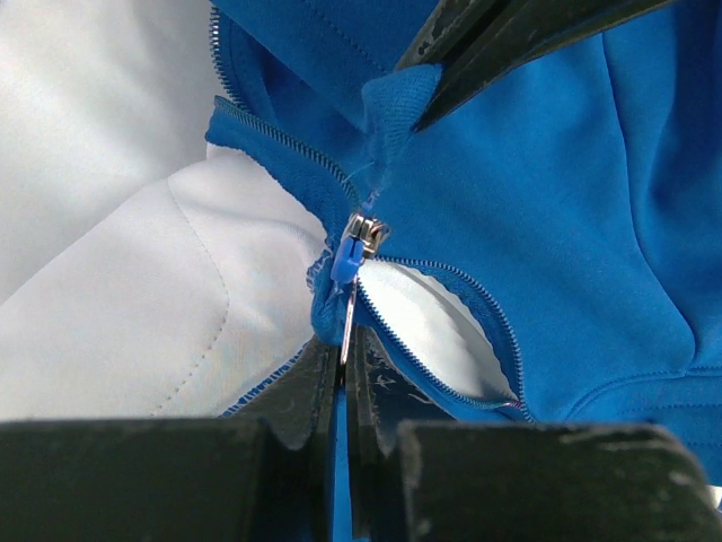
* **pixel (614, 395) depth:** 11.3 inches
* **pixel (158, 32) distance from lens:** 9.6 inches
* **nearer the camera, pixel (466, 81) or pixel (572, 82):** pixel (466, 81)
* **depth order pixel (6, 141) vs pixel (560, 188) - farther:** pixel (560, 188)
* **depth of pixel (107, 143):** 9.4 inches
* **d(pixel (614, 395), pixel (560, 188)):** 5.0 inches
